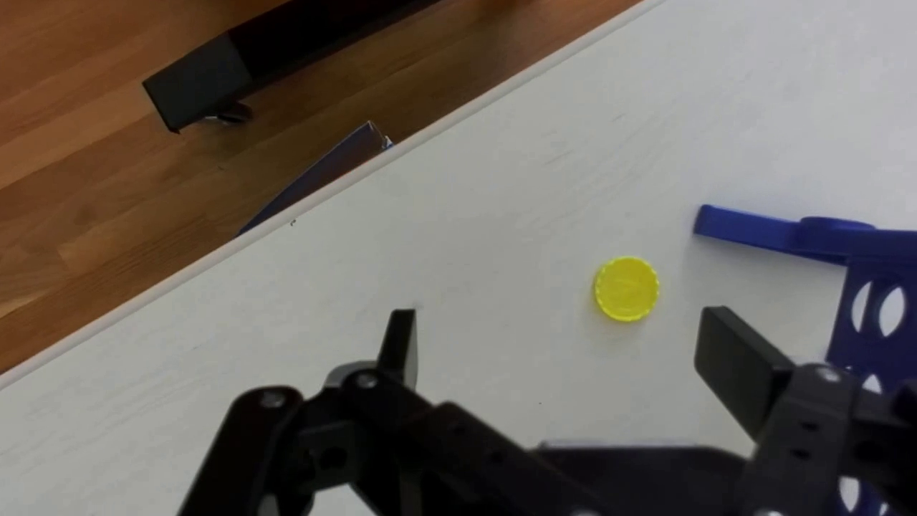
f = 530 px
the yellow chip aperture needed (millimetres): 31
